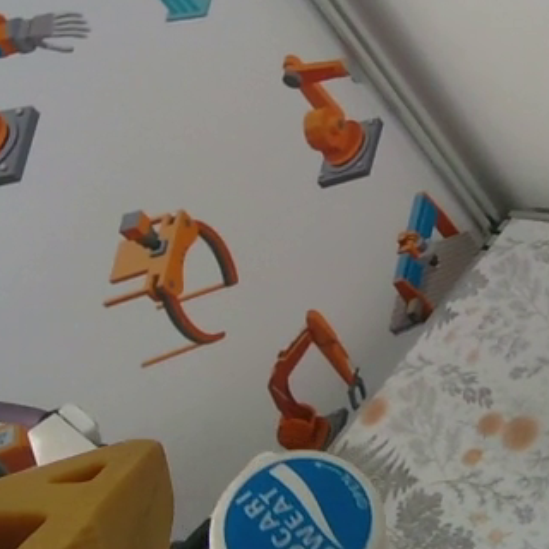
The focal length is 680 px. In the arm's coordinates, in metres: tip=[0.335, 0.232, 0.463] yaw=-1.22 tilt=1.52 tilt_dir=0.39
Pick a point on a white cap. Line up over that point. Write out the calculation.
White cap: pixel (297, 542)
Spot straight below the gripper: below the picture
Offset right in the picture ~ -0.024 m
Offset up in the picture ~ 0.004 m
Picture right, in the arm's axes = (cos(yaw), sin(yaw)) = (cos(-1.22), sin(-1.22)) = (0.344, -0.939)
Picture up, in the arm's axes = (-sin(yaw), cos(yaw)) = (0.939, 0.344)
Move = offset right * picture right + offset up * picture up = -0.024 * (0.344, -0.939) + 0.004 * (0.939, 0.344) = (-0.004, 0.024) m
Target = tip + move = (0.335, 0.232) + (-0.004, 0.024) = (0.331, 0.256) m
Distance to move = sqrt((-0.004)**2 + 0.024**2) = 0.024 m
Lined up before the move (within 0.02 m)? 0.024 >= 0.02, so no
